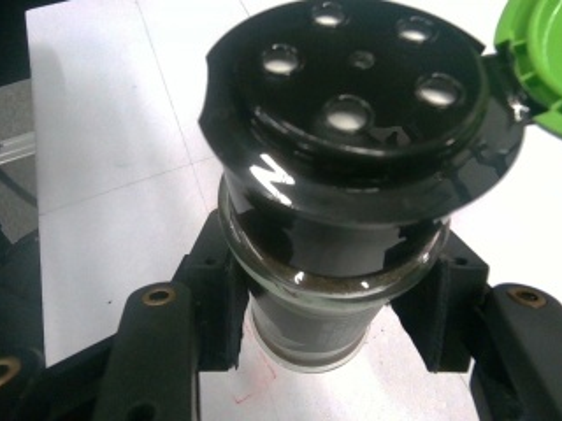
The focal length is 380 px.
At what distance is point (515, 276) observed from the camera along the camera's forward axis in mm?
211

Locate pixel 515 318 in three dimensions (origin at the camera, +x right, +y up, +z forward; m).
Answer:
(0.039, -0.018, 0.062)

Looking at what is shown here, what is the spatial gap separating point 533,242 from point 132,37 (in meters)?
0.357

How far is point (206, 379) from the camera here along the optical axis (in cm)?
19.5

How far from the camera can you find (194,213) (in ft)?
0.812

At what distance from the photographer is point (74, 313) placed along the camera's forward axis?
21.9cm

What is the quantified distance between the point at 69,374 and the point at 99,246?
0.198 metres

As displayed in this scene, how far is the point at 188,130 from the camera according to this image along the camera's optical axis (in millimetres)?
285

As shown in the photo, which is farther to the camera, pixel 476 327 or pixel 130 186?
pixel 130 186

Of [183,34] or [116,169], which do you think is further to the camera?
[183,34]

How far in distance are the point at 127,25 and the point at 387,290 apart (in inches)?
15.11

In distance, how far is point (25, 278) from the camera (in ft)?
1.102

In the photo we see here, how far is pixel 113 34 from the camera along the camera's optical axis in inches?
13.87

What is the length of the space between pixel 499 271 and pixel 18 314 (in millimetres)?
313

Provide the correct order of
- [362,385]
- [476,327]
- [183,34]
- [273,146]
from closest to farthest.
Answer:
[273,146]
[476,327]
[362,385]
[183,34]

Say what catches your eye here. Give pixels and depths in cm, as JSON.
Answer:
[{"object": "shaker", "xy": [334, 211], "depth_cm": 4.5}]

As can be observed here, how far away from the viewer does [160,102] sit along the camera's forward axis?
302 millimetres

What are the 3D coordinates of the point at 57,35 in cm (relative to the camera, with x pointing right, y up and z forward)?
(-21.0, 16.4, 35.7)
